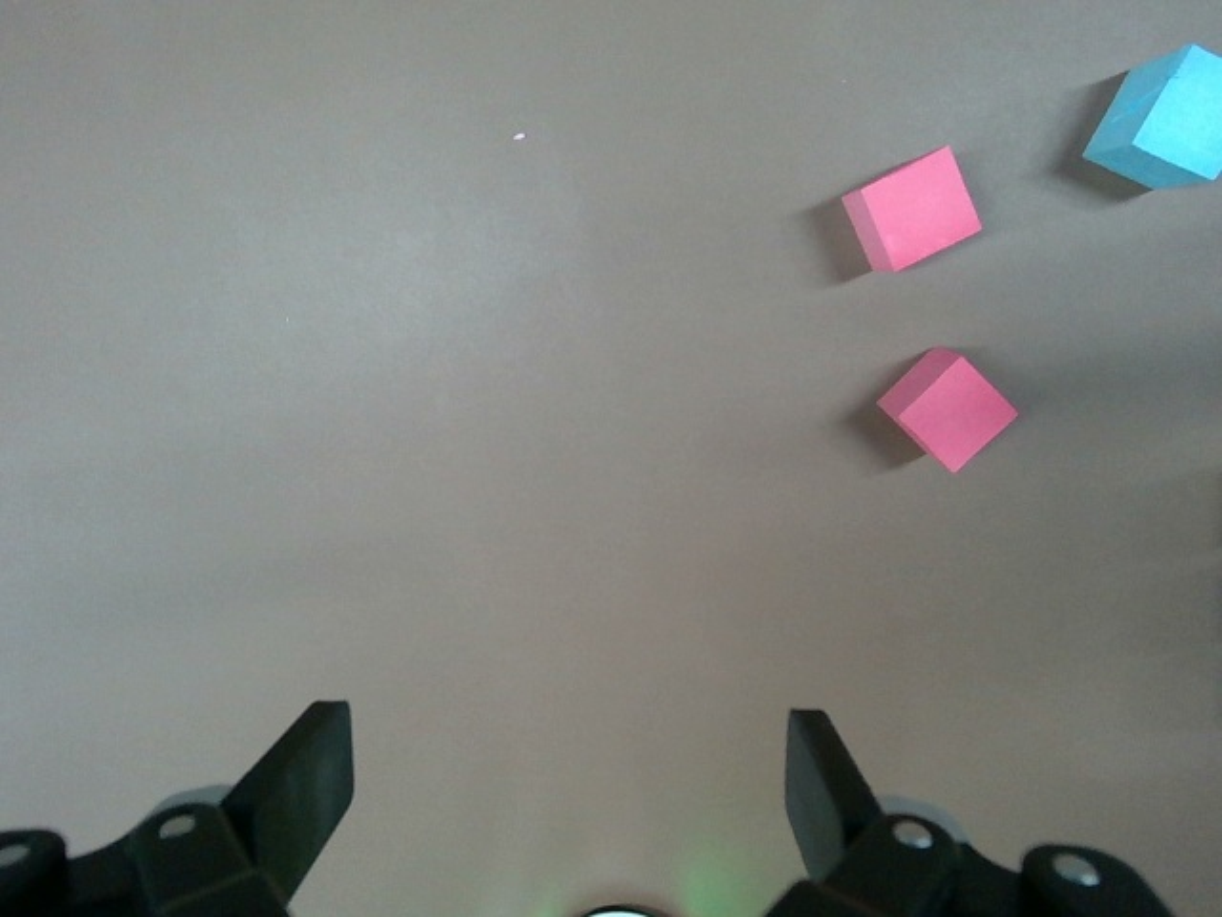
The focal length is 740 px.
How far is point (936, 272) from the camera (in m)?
0.546
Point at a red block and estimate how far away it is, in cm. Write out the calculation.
Location: (913, 207)
Opposite edges: (892, 171), (930, 255)
Span in pixels = √((930 − 892)² + (255 − 171)²) = 92 px
Real span ≈ 6.0 cm
Distance = focal length × real span ÷ span in pixels = 740 × 6.0 ÷ 92 = 48.3 cm
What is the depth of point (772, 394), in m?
0.578
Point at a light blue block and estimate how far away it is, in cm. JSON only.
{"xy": [1159, 119], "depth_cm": 45.9}
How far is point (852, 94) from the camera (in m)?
0.520
